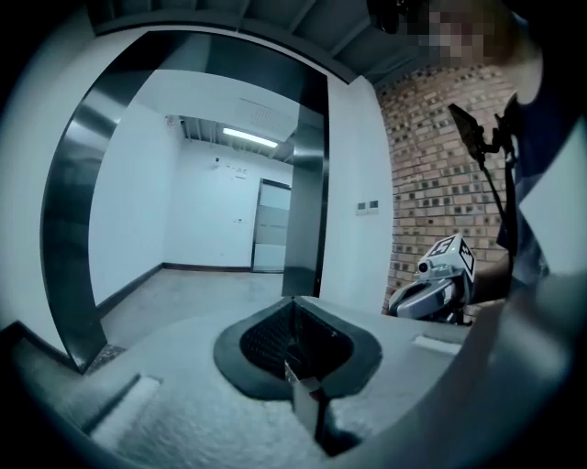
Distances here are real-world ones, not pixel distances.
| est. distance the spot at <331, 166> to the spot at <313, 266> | 0.7 m |
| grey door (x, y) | <272, 239> |
